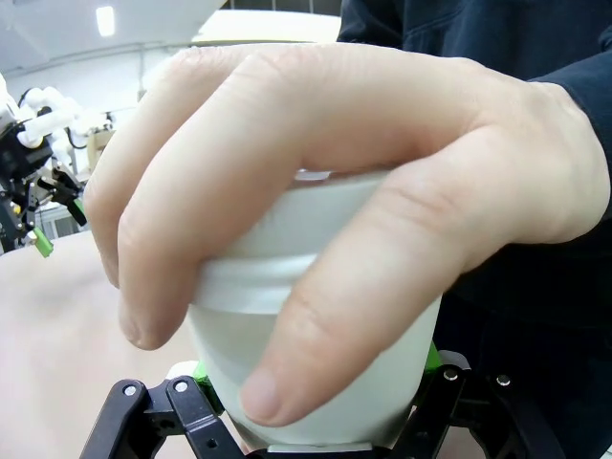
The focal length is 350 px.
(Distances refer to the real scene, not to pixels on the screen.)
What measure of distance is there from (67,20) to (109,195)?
4.659 m

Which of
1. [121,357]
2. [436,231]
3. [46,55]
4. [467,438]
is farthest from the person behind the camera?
[46,55]

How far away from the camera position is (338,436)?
86 mm

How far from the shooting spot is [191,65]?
6.9 cm

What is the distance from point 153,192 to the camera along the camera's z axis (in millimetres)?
61

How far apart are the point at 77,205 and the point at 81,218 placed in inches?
0.82

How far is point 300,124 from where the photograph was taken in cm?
6.0

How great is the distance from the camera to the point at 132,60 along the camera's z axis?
16.242 ft

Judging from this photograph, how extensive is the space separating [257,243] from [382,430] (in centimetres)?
7.0

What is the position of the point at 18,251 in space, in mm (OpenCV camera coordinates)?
(-692, 33, 635)

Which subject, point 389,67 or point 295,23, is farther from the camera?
point 295,23

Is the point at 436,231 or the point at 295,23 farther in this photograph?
the point at 295,23

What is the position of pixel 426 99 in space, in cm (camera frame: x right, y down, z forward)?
(2.5, -2.8, 6.4)

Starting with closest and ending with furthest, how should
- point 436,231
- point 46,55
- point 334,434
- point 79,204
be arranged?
point 436,231, point 334,434, point 79,204, point 46,55

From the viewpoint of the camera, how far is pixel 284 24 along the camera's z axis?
5.628 metres

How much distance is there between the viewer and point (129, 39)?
14.378 feet

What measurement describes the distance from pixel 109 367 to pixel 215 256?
1.038 ft

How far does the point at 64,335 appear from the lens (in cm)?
34.3

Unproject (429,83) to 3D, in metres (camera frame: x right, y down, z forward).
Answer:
(0.026, -0.032, 0.065)

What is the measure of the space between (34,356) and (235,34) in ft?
20.698

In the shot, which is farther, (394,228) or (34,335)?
(34,335)

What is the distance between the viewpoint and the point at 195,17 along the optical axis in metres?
4.073

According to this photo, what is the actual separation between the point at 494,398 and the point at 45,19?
180.60 inches
